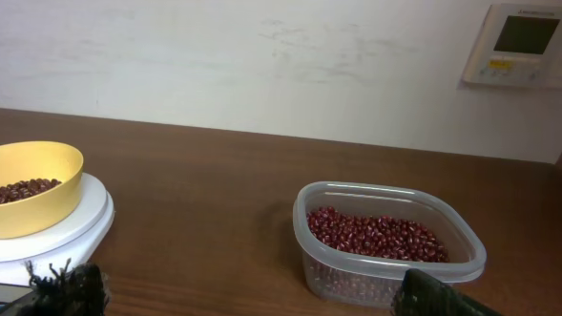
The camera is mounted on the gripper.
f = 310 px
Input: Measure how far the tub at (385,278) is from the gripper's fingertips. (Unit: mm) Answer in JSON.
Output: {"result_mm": 181}
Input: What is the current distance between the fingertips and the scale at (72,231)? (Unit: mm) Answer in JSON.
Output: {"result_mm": 267}
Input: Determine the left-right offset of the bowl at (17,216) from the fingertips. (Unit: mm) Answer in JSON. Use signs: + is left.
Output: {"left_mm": 200}
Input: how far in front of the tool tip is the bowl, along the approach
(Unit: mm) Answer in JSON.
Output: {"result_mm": 145}
